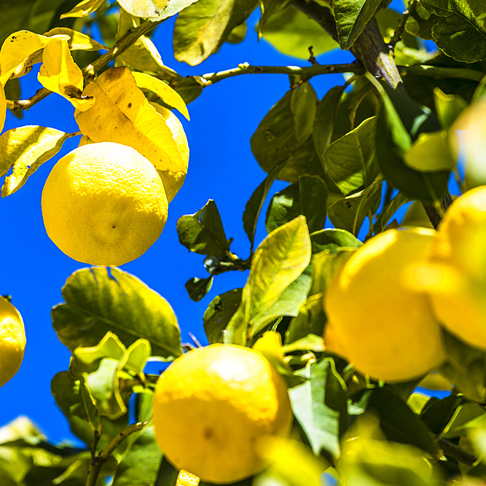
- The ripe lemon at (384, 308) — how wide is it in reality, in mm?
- Around 69 mm
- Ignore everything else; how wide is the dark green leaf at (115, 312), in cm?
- Around 4.5 cm
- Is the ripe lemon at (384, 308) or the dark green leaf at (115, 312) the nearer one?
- The ripe lemon
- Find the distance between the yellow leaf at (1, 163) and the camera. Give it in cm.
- Around 57.6 cm
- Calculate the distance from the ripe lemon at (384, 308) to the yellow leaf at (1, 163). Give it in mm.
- Around 285 mm
